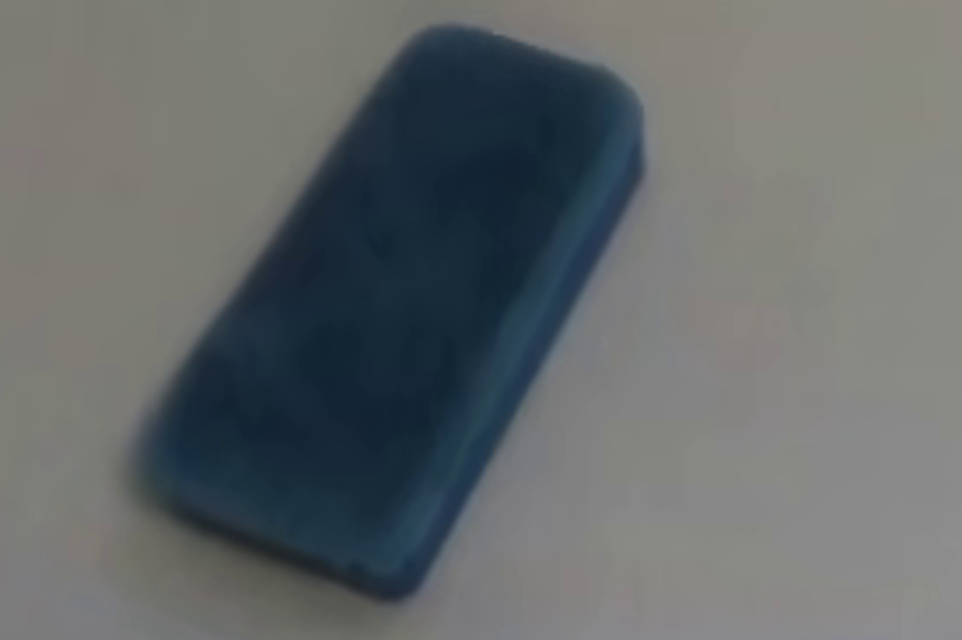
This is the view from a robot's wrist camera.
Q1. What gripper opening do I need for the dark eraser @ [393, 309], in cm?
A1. Somewhere near 5.9 centimetres.

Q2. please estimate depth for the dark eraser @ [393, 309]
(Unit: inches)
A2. It's roughly 15.9 inches from the lens.

